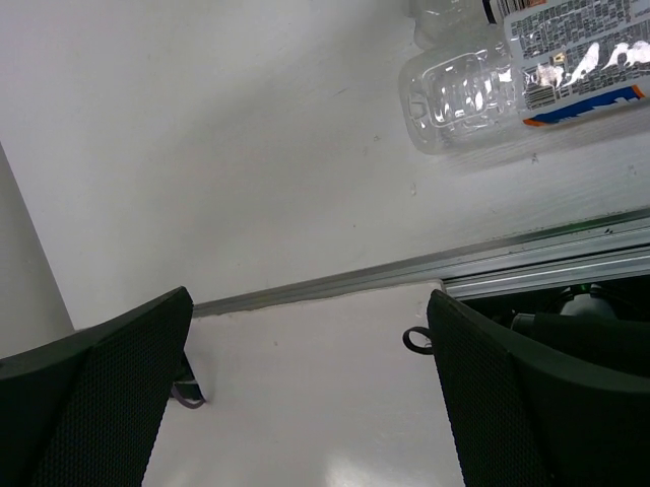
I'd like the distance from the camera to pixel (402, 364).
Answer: 37.4 cm
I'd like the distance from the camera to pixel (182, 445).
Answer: 67.4 cm
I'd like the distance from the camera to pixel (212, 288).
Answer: 51.3 cm
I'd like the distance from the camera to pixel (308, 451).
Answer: 48.7 cm
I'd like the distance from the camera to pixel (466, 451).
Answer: 10.7 cm
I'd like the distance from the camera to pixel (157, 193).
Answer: 52.4 cm
